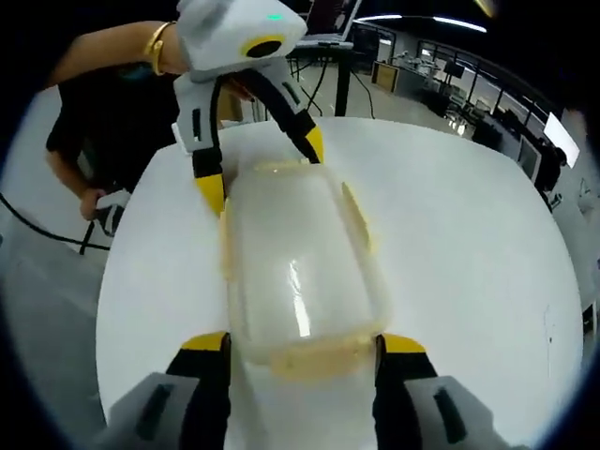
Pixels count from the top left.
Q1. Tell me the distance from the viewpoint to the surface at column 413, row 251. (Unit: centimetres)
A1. 15.8 cm.

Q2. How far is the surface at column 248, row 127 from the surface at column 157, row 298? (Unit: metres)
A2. 0.284 m.

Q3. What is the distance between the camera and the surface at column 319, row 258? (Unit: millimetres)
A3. 153 mm.

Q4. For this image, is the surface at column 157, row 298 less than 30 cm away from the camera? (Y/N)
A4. Y.

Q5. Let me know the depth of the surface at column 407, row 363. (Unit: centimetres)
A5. 6.9 cm.

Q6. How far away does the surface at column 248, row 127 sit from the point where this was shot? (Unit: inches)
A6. 11.1 in.

